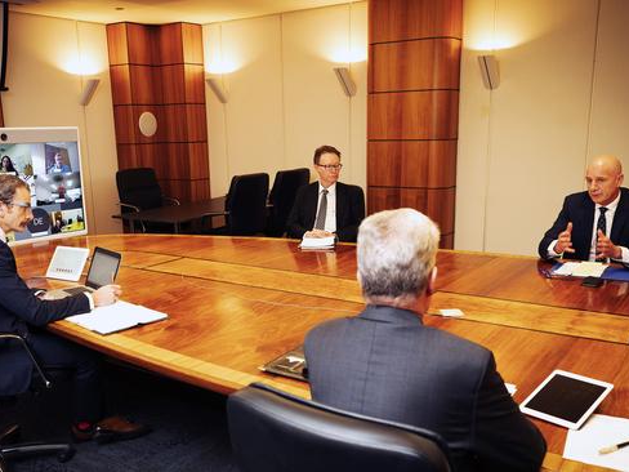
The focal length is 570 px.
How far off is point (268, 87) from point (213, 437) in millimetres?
4919

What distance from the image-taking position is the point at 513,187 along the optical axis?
18.6ft

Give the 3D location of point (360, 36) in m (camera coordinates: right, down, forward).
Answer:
(0.48, -2.12, 6.15)

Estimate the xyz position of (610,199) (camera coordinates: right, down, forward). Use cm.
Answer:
(160, -20, 319)

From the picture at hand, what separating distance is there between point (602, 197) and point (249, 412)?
2.75m

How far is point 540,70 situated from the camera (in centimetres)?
530

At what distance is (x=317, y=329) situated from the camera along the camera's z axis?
1.32m

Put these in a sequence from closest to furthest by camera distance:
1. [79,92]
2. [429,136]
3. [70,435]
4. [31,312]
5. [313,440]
1. [313,440]
2. [31,312]
3. [70,435]
4. [429,136]
5. [79,92]

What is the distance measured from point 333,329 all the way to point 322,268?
1.82 metres

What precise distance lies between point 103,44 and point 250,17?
5.92 ft

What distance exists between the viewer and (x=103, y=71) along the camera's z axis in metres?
6.89

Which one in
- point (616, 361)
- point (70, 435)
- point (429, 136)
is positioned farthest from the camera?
point (429, 136)

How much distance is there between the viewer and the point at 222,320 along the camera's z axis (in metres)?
2.30

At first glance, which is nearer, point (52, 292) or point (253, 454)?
point (253, 454)

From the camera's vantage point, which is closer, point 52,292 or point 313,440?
point 313,440

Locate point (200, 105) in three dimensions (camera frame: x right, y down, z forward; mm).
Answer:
(-1466, -1679, 7319)

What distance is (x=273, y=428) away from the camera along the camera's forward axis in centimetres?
102

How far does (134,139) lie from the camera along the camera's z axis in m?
7.02

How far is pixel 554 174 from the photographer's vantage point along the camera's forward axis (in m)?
5.42

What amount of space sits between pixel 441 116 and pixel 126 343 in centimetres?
418

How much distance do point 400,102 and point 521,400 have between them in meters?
4.35

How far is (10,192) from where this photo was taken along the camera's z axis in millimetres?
2509
